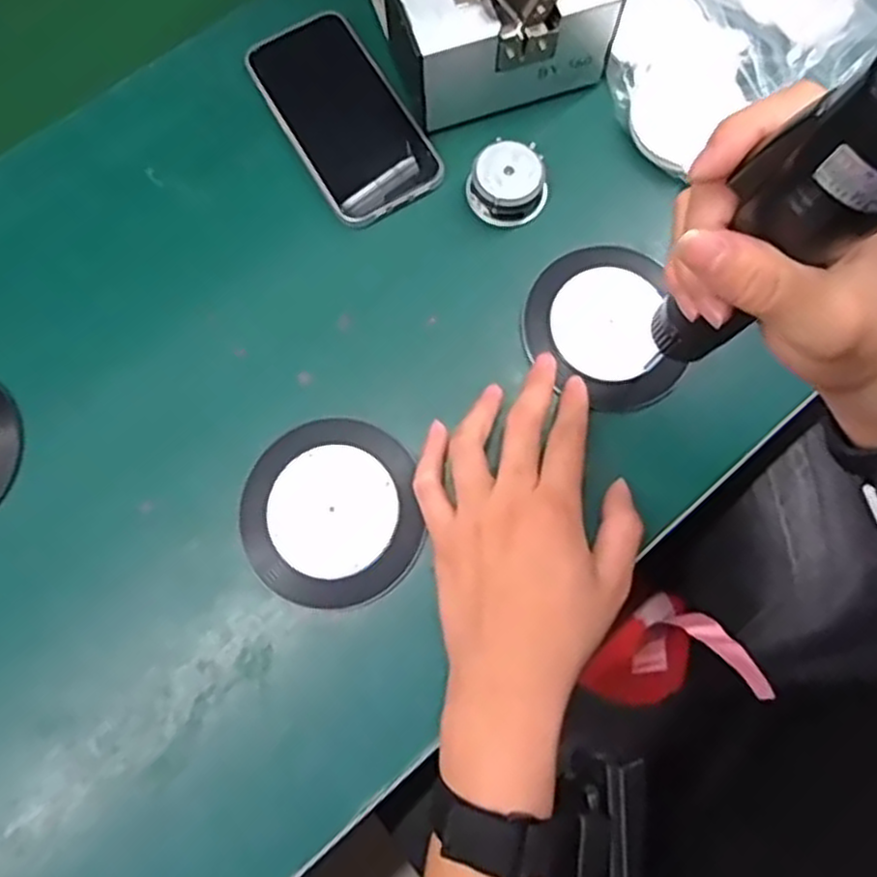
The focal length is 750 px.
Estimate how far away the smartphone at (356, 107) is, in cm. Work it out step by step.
Opposite edges: (288, 30), (401, 207)
Actual size across the view ≈ 13.4 cm
Size in pixels = √((401 − 288)² + (207 − 30)²) = 210 px
Distance = focal length × actual size / size in pixels = 750 × 13.4 / 210 = 47.9 cm
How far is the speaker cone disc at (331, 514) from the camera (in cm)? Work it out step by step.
Opposite edges: (331, 419), (331, 609)
Actual size across the view ≈ 10.4 cm
Size in pixels = 609 − 419 = 190 px
Distance = focal length × actual size / size in pixels = 750 × 10.4 / 190 = 41.1 cm
